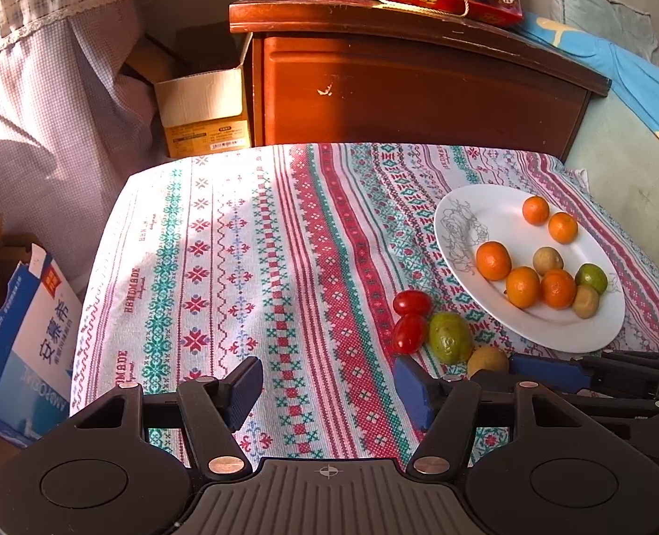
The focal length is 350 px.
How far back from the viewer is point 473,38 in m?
0.283

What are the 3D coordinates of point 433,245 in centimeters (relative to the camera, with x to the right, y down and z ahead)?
(8.7, -1.8, 28.3)

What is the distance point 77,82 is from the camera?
293 millimetres

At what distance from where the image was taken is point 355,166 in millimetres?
352

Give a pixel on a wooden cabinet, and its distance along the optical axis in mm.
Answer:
(414, 92), 343 mm

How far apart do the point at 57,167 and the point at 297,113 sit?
1.061 ft

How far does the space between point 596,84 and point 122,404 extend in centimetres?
56.2

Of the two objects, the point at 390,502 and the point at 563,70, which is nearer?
the point at 390,502

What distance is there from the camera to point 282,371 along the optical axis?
7.78 inches

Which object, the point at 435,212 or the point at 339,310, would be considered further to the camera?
the point at 435,212

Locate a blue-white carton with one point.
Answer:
(29, 354)

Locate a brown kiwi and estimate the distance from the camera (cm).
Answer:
(488, 360), 18.6 cm

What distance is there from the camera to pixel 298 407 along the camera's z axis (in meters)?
0.184

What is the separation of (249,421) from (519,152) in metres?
0.446

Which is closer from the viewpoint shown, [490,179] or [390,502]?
[390,502]

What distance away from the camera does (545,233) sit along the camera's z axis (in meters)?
0.309

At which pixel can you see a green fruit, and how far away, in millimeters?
(450, 338), 201 millimeters

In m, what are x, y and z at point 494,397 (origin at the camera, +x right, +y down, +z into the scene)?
(0.048, 0.037, 0.089)

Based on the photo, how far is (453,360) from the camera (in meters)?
0.200

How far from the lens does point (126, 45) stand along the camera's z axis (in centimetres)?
34.0

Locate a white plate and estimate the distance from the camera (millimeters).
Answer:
(479, 203), 319 millimeters

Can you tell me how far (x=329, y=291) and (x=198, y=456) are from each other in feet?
0.607
